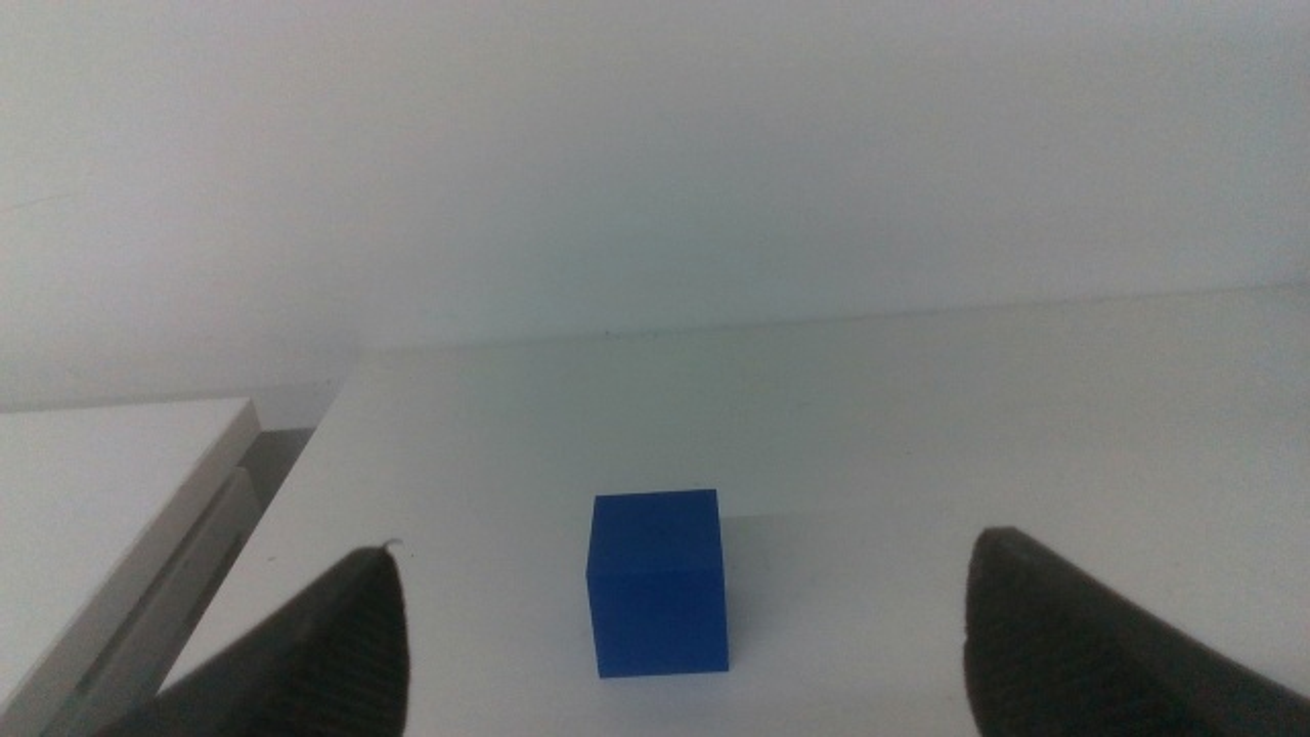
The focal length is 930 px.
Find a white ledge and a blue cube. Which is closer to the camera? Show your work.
White ledge: at (103, 510), depth ≈ 48.9 cm
Blue cube: at (660, 584), depth ≈ 33.7 cm
Compare the depths: 33.7 < 48.9
Answer: blue cube
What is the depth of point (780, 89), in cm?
56.3
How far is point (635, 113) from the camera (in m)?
0.568
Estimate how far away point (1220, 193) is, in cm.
59.6
